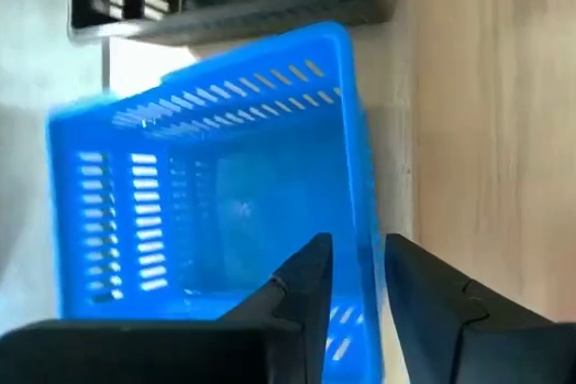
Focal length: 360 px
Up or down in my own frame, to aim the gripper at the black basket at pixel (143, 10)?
up

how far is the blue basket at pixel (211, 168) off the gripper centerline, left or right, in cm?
8.8 to the left

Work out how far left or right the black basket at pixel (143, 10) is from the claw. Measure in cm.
11.7 to the left

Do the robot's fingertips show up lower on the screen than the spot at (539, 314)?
no

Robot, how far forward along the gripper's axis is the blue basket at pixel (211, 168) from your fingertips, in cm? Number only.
12.3

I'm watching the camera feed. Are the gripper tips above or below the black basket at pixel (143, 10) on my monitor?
below

